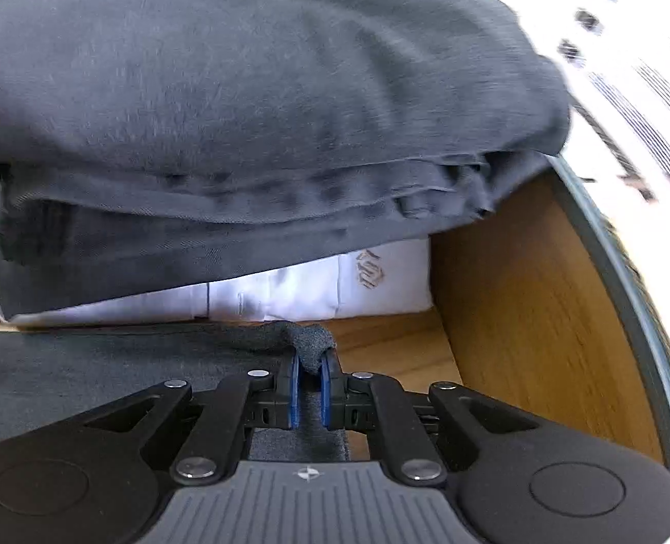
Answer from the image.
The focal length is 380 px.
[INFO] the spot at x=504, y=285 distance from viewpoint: 20.5cm.
